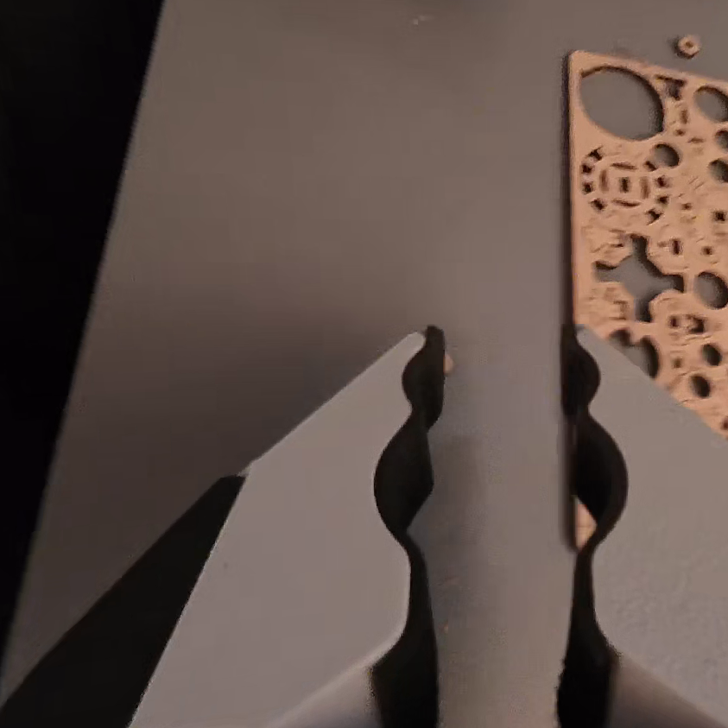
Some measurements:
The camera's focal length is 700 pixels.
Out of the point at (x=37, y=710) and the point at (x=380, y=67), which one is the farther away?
point at (x=380, y=67)
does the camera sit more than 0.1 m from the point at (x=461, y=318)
yes
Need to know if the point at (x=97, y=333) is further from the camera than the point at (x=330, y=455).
yes
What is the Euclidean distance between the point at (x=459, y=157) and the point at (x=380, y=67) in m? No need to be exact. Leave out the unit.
0.04
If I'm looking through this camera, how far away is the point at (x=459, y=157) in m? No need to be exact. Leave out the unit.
0.21
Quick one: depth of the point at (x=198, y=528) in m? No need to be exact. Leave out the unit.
0.09
